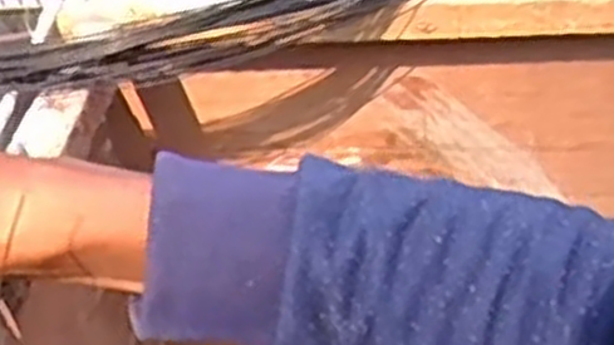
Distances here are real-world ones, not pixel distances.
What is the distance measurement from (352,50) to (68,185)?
23.6 centimetres

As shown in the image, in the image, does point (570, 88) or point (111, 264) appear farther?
point (570, 88)

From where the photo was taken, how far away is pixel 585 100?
1.761 feet

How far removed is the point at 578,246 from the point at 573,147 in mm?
233

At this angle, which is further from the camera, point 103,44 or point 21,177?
point 103,44

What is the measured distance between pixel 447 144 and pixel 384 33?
9.9 centimetres

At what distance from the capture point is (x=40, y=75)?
0.465m

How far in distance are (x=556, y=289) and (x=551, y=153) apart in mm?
250

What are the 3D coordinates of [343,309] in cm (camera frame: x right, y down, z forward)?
(1.2, 4.6, 34.2)

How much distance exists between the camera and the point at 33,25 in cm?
51.2

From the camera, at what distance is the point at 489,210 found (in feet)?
1.139

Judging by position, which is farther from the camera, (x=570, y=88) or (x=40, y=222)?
(x=570, y=88)

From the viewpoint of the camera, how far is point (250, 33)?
0.459 m

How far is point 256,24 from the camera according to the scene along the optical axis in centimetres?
45.8

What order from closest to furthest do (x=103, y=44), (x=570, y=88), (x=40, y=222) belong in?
(x=40, y=222) < (x=103, y=44) < (x=570, y=88)

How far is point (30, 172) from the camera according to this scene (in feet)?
1.124

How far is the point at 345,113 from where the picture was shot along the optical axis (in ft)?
1.862

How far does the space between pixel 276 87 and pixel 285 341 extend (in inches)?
9.25

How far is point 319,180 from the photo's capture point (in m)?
0.349

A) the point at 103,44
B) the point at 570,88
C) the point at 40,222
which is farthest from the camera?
the point at 570,88

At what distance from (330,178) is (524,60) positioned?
8.45 inches

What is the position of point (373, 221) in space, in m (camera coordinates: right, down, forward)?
(0.023, 0.017, 0.343)

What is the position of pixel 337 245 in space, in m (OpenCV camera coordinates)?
(0.010, 0.025, 0.340)
